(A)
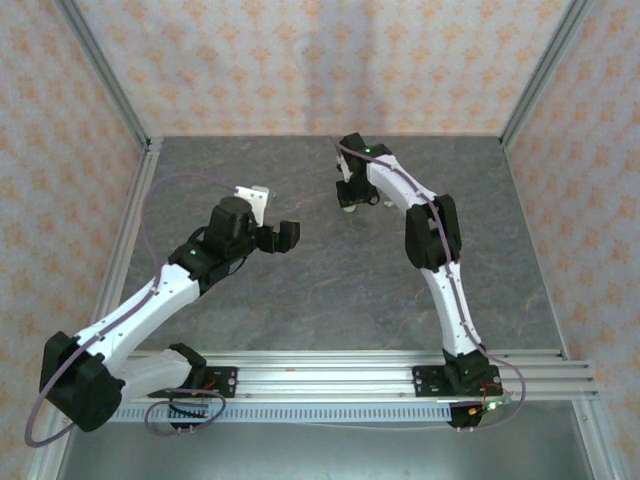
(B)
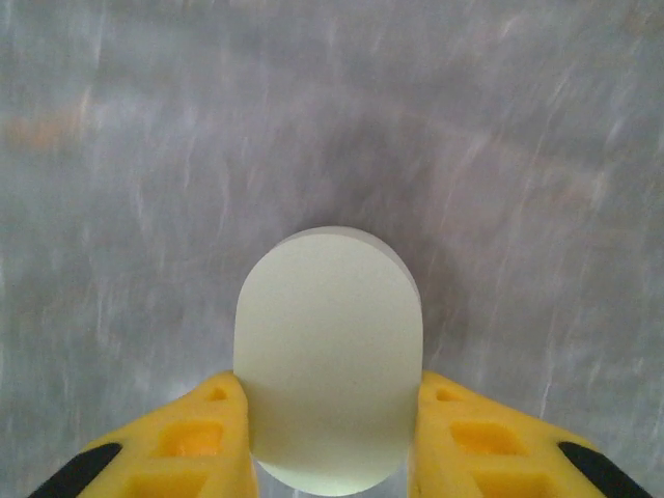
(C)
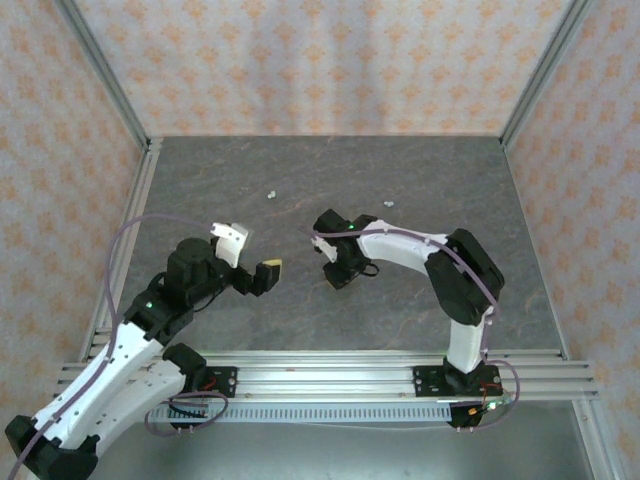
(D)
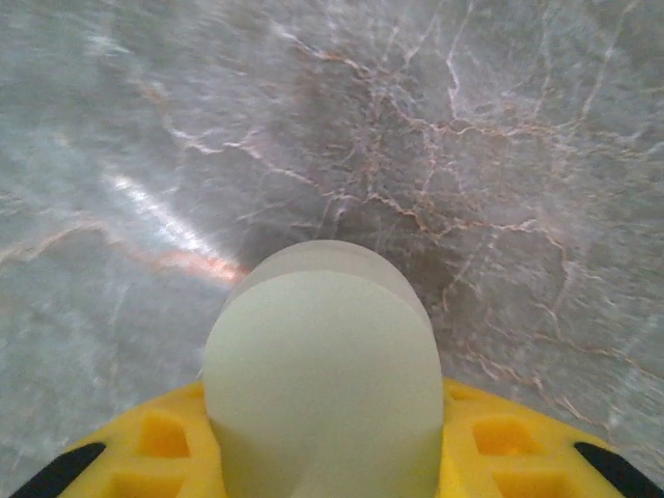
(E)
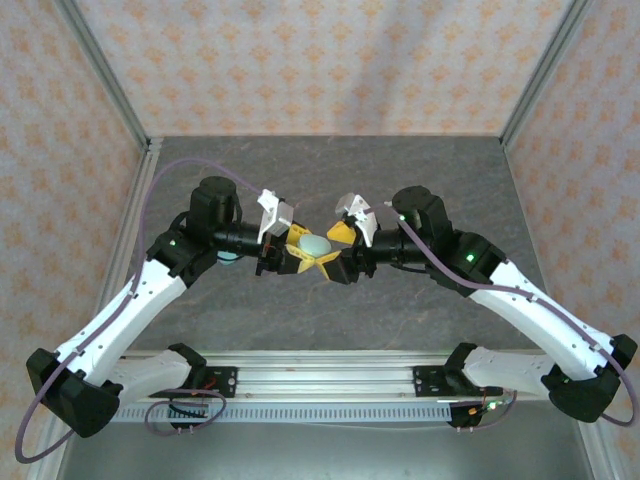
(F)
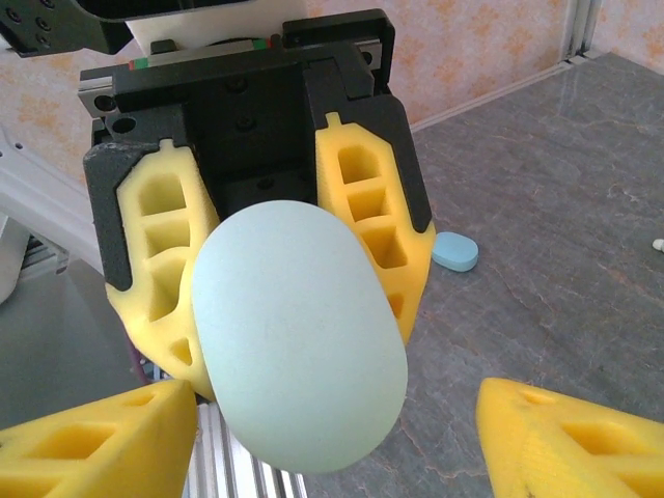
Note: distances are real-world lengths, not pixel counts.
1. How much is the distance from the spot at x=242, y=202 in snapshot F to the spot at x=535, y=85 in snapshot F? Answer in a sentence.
The segment joining the spot at x=242, y=202 in snapshot F and the spot at x=535, y=85 in snapshot F has a length of 72.6 centimeters.
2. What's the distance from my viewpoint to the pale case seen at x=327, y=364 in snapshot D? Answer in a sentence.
In camera coordinates, the pale case seen at x=327, y=364 in snapshot D has a depth of 6.4 centimeters.
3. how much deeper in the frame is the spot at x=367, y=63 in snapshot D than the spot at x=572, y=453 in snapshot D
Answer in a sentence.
Taking the spot at x=572, y=453 in snapshot D as the reference, the spot at x=367, y=63 in snapshot D is farther away by 2.5 centimeters.
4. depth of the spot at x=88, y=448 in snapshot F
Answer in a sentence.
The spot at x=88, y=448 in snapshot F has a depth from the camera of 7.2 centimeters.
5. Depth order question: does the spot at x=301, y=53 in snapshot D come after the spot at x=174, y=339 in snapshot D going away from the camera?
no
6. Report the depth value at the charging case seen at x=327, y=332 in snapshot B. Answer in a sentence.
Measured from the camera, the charging case seen at x=327, y=332 in snapshot B is 8.1 centimeters away.
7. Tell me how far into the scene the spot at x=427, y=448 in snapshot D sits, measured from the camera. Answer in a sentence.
Relative to the camera, the spot at x=427, y=448 in snapshot D sits at a depth of 6.7 centimeters.
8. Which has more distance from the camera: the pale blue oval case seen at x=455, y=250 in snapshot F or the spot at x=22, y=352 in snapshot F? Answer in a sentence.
Between the spot at x=22, y=352 in snapshot F and the pale blue oval case seen at x=455, y=250 in snapshot F, the one lying at greater depth is the spot at x=22, y=352 in snapshot F.
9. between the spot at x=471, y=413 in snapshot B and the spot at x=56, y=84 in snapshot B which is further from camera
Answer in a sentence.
Of the spot at x=471, y=413 in snapshot B and the spot at x=56, y=84 in snapshot B, the camera is farther from the spot at x=56, y=84 in snapshot B.
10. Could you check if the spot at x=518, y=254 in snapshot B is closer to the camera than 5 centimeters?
no
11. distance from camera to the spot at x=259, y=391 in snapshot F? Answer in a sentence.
The distance between the lens and the spot at x=259, y=391 in snapshot F is 7.7 centimeters.
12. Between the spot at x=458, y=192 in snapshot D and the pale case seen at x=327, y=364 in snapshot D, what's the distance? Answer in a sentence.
Between the spot at x=458, y=192 in snapshot D and the pale case seen at x=327, y=364 in snapshot D, the distance is 5.2 centimeters.
